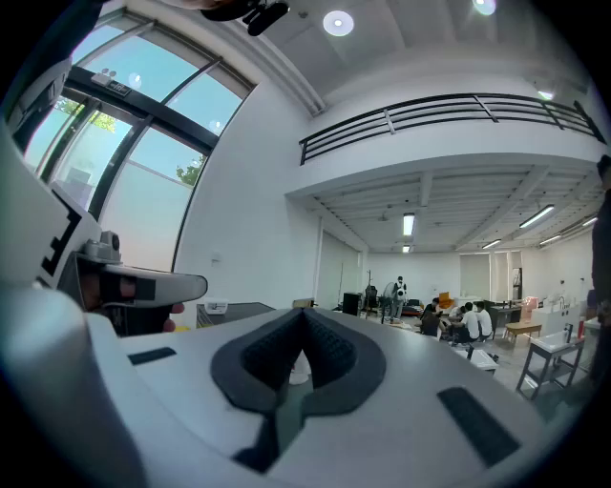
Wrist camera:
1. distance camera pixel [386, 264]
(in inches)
About 212.6 inches from the camera.
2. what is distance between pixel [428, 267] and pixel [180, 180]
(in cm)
Approximately 707.6 centimeters.
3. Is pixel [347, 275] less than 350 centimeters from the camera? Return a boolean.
False
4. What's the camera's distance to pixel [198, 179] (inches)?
It's roughly 54.2 inches from the lens.
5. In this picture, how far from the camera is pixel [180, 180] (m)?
That's 1.302 meters.
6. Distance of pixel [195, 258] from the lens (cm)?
Roughly 118.5 centimeters from the viewpoint.
